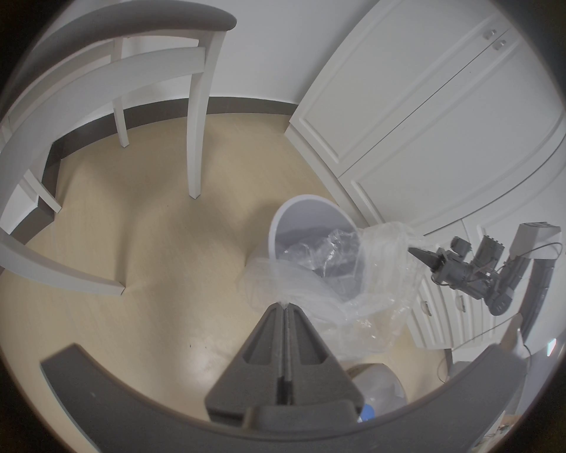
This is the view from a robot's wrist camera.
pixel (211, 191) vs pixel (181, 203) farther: pixel (211, 191)
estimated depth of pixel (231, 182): 504 mm
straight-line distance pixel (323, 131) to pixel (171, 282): 788 mm
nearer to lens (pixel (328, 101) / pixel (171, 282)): pixel (171, 282)
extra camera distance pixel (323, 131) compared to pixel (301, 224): 252 mm
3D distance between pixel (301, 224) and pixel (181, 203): 352 mm
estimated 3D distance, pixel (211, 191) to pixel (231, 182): 79 mm
